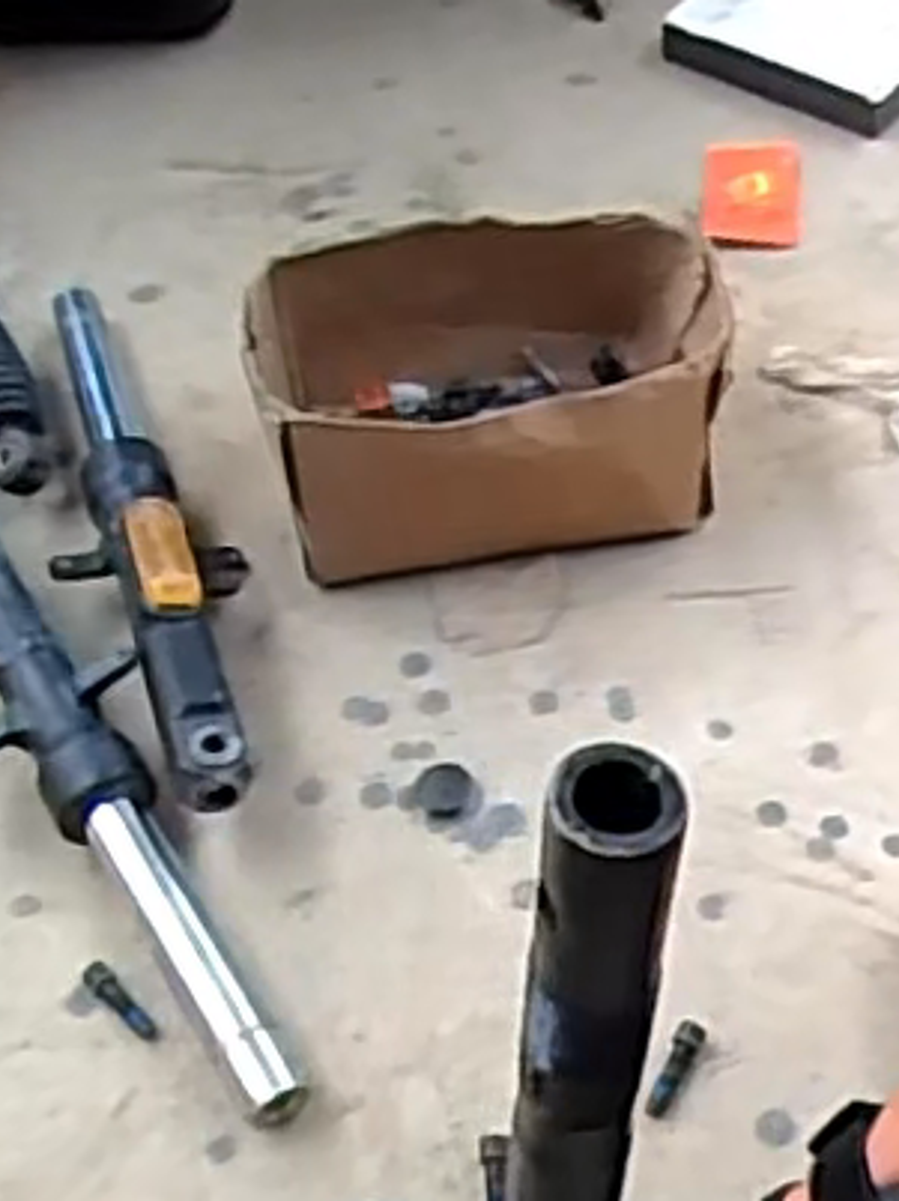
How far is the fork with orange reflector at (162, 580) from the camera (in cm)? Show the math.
Edges: (73, 288), (225, 809)
Real span: about 25.3 cm
Apparent span = sqrt((225 - 73)^2 + (809 - 288)^2) = 543 px
Focal length: about 1700 px
Depth = focal length * real span / apparent span = 1700 * 25.3 / 543 = 79.2 cm
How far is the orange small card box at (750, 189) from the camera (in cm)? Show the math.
Edges: (750, 142), (750, 247)
Real span: about 5.9 cm
Apparent span = 247 - 142 = 105 px
Depth = focal length * real span / apparent span = 1700 * 5.9 / 105 = 95.5 cm
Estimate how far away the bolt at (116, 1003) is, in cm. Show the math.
Edges: (86, 967), (159, 1036)
Real span: about 3.9 cm
Apparent span = sqrt((159 - 86)^2 + (1036 - 967)^2) = 100 px
Depth = focal length * real span / apparent span = 1700 * 3.9 / 100 = 66.3 cm
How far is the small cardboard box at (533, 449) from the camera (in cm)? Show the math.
Edges: (243, 358), (732, 358)
Real span: about 23.1 cm
Apparent span = 732 - 243 = 489 px
Depth = focal length * real span / apparent span = 1700 * 23.1 / 489 = 80.3 cm
